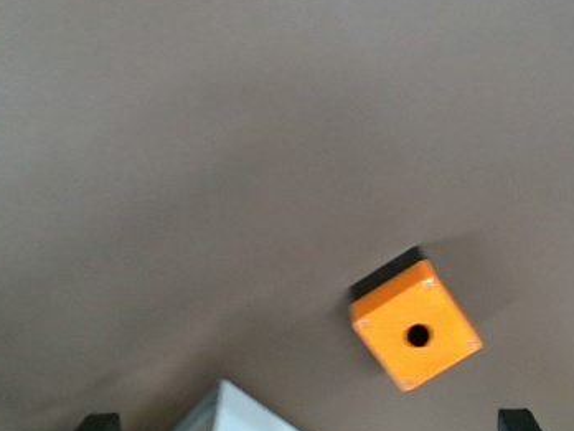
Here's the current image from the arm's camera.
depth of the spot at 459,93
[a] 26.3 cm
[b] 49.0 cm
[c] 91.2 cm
b
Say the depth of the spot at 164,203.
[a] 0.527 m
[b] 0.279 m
a
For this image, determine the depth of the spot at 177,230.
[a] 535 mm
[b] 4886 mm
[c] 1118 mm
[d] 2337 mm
a
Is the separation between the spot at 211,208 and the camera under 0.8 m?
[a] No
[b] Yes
b
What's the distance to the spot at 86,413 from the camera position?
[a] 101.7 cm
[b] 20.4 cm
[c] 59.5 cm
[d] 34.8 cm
c
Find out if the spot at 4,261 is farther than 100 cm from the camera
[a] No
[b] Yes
a
